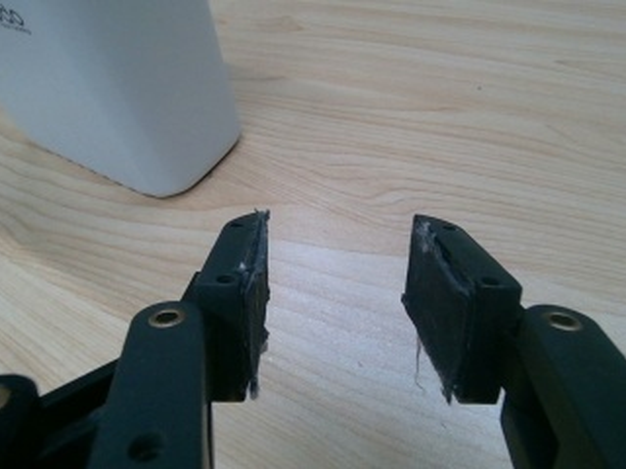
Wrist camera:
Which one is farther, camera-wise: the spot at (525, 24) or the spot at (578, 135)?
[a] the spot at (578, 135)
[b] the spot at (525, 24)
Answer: [b] the spot at (525, 24)
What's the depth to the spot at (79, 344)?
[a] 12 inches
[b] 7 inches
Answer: [b] 7 inches
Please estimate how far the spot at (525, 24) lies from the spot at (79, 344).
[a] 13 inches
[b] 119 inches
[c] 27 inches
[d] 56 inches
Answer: [a] 13 inches
